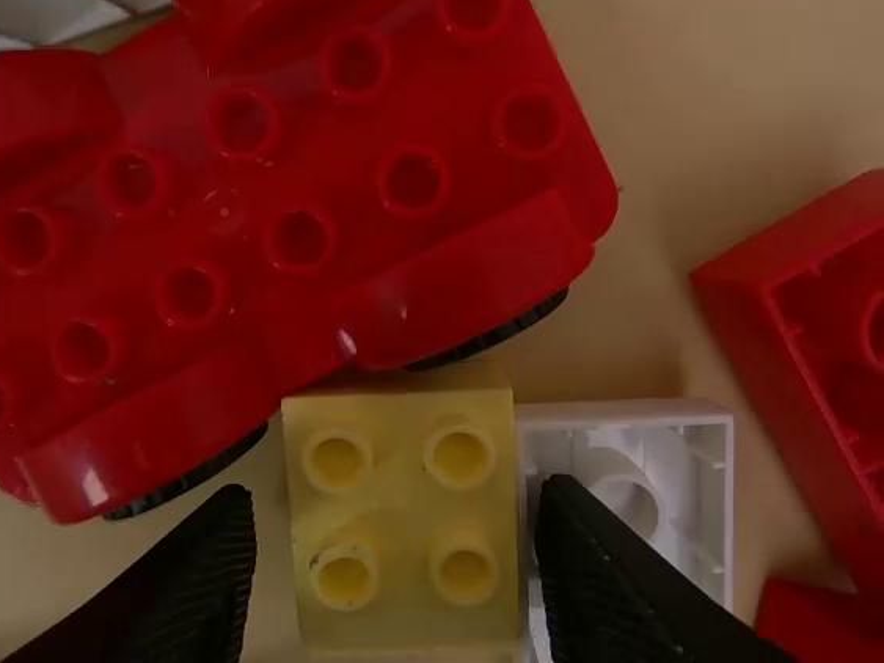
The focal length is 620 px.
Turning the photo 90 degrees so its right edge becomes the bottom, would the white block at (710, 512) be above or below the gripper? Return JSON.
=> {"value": "below"}
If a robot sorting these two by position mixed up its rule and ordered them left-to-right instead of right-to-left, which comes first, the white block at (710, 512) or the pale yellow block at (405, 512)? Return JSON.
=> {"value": "the pale yellow block"}
